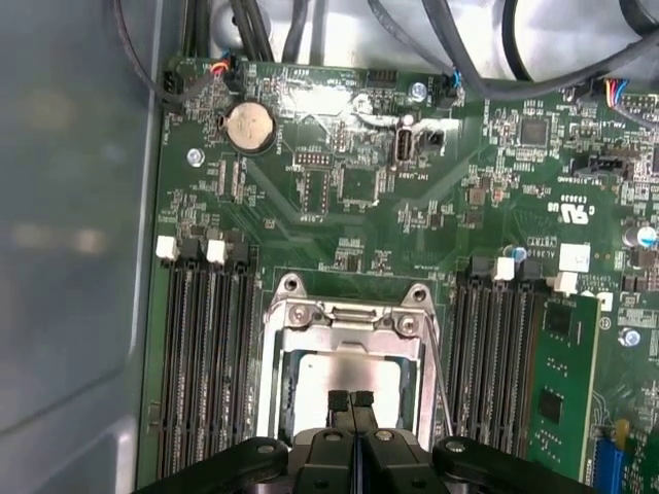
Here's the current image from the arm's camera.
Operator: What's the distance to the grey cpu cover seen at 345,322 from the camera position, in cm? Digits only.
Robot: 17.2
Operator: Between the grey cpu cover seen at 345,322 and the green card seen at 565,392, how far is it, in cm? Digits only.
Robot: 8.8
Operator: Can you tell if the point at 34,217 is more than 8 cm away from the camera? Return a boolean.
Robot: true
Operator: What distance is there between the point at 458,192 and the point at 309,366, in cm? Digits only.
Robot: 9.8
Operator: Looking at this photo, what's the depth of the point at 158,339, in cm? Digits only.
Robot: 17.8
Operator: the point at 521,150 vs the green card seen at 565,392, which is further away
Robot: point at 521,150
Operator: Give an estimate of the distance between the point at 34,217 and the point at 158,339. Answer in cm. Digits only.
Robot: 8.2
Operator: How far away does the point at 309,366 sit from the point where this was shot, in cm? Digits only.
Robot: 17.1
